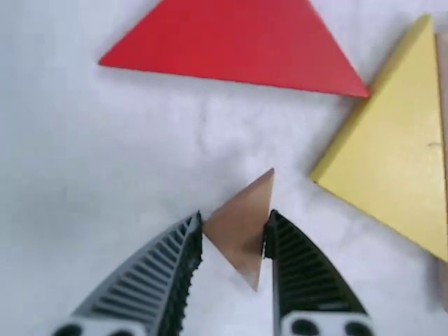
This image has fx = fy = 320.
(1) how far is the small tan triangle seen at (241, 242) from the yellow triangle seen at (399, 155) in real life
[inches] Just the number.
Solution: 2.6
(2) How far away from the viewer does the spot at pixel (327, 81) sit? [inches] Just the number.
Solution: 4.3
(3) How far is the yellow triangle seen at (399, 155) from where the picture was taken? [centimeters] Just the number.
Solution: 11.8
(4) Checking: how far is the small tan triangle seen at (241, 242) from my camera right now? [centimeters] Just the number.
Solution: 12.2
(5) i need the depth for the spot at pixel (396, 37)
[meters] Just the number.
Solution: 0.113
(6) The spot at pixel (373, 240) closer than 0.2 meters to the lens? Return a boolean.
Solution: true
